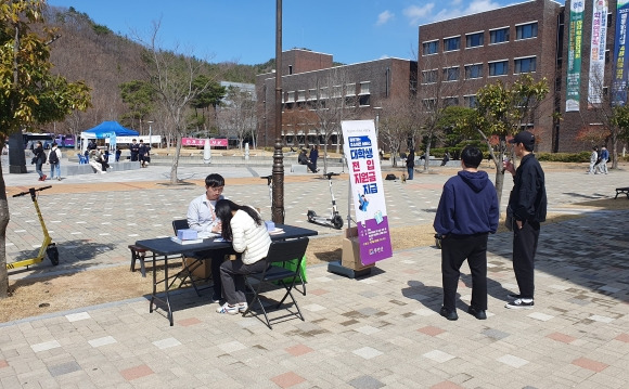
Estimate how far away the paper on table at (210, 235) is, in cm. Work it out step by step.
Edges: (197, 235), (220, 235)
True span: about 24.3 cm
Span in pixels = 220 - 197 = 23 px
Focal length: about 520 px
Depth = focal length * true span / span in pixels = 520 * 24.3 / 23 = 549.4 cm
